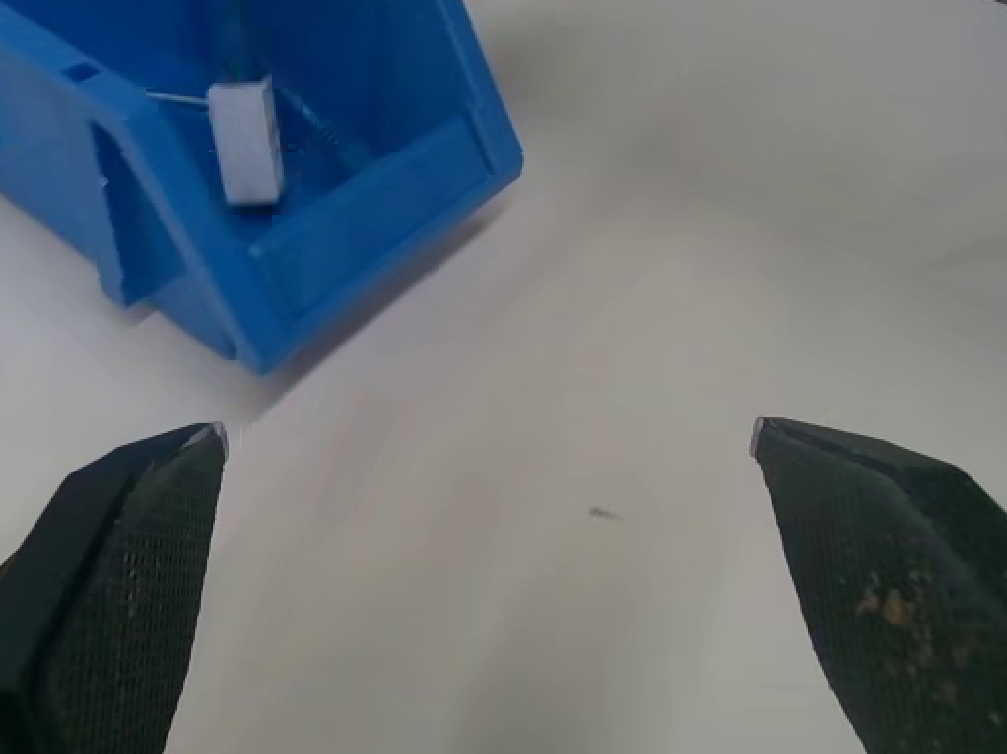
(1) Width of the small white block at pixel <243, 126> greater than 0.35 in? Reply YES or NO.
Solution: YES
